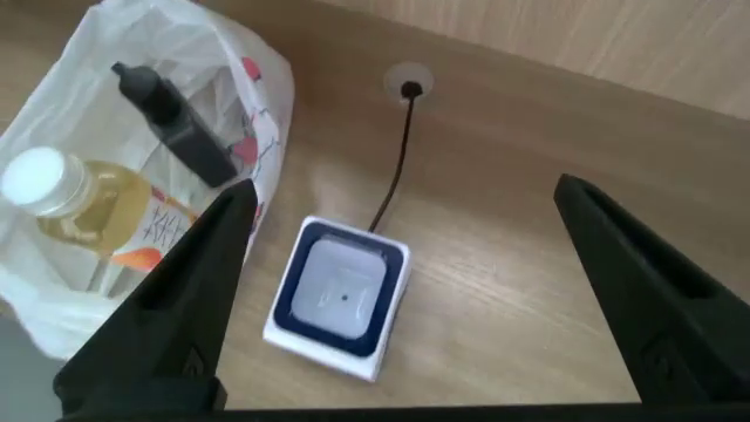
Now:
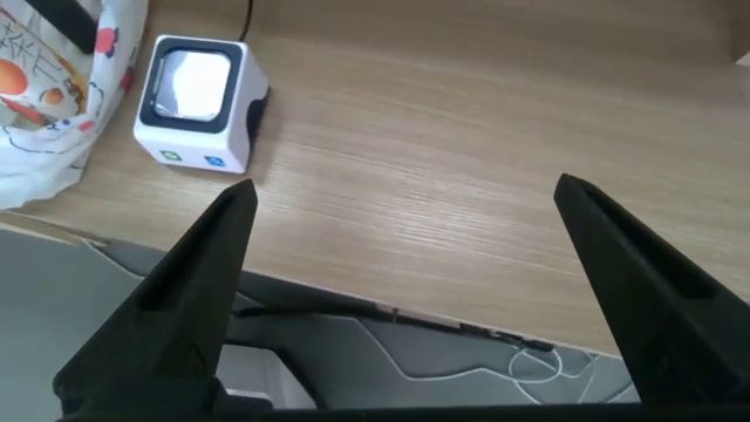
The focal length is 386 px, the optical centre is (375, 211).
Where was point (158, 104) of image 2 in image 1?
[296, 304]
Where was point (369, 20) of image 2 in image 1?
[530, 196]
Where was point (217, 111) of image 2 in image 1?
[364, 329]
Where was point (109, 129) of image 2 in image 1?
hidden
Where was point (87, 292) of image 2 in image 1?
hidden
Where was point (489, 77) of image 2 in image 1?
hidden
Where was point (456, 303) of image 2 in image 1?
out of view
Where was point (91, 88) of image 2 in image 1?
hidden
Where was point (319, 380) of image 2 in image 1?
out of view
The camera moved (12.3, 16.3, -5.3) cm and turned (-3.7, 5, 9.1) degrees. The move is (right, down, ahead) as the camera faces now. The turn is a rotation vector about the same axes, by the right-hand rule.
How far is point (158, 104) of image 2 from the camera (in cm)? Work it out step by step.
Same point in image 1: (296, 304)
Lens distortion: small
Without the rotation = (296, 304) rotated by (3.7, -5, -9.1) degrees = (276, 294)
Disparity in y = 294 - 104 = 190 px
Pixels from centre = 294 - 211 = 83 px
Depth = (focal length · move down - pixels from centre · move ahead) / disparity = (386 · 16.3 - 83 · (-5.3)) / 190 = (6291.8 - (-439.9)) / 190 = 6731.7 / 190 = 35.4 cm
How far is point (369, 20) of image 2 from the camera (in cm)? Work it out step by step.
Same point in image 1: (530, 196)
Lens distortion: small
Without the rotation = (530, 196) rotated by (3.7, -5, -9.1) degrees = (487, 151)
Disparity in y = 151 - 20 = 131 px
Pixels from centre = 151 - 211 = -60 px
Depth = (focal length · move down - pixels from centre · move ahead) / disparity = (386 · 16.3 - (-60) · (-5.3)) / 131 = (6291.8 - 318) / 131 = 5973.8 / 131 = 45.6 cm
